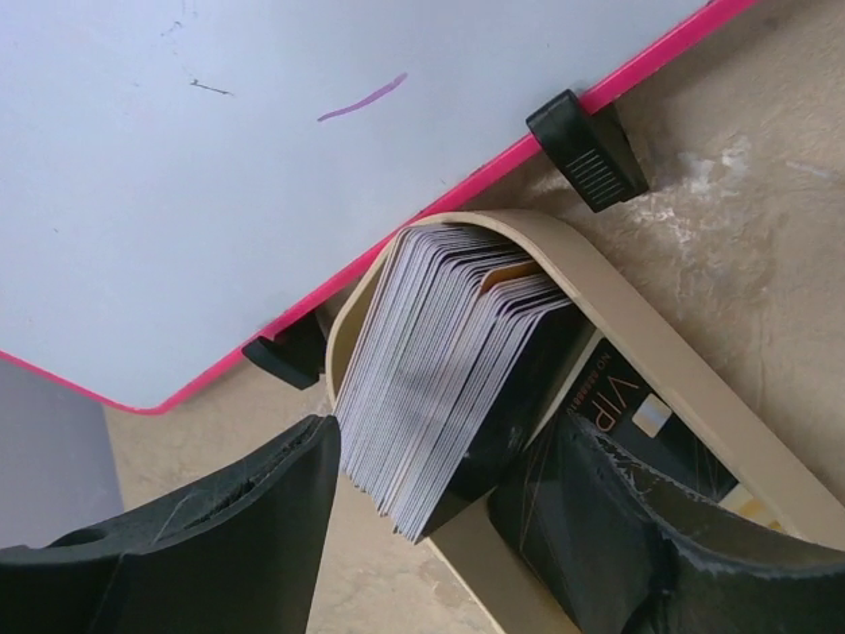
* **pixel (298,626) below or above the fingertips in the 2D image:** Below.
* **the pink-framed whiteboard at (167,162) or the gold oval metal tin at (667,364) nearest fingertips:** The gold oval metal tin.
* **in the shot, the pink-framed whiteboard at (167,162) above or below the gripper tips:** Above.
